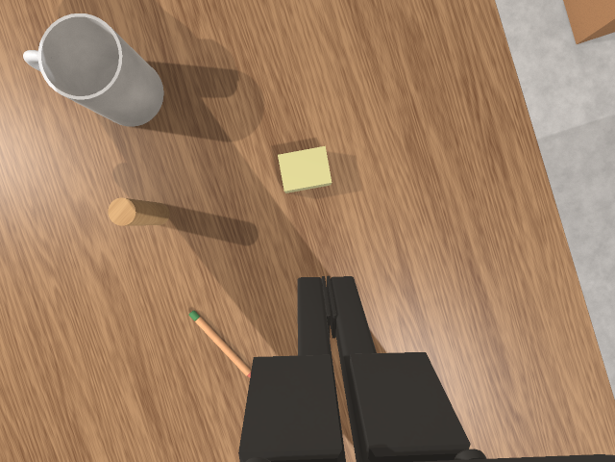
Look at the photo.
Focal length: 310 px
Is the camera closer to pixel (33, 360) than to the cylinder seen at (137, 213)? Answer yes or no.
no

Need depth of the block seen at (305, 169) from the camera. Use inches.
The depth is 13.3in.

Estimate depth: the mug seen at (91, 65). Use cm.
It's roughly 33.8cm from the lens.

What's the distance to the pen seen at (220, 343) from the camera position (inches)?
14.1in from the camera.

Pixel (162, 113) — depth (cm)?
36.1cm.

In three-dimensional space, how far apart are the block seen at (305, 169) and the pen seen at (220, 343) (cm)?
About 22.1cm, straight-line.

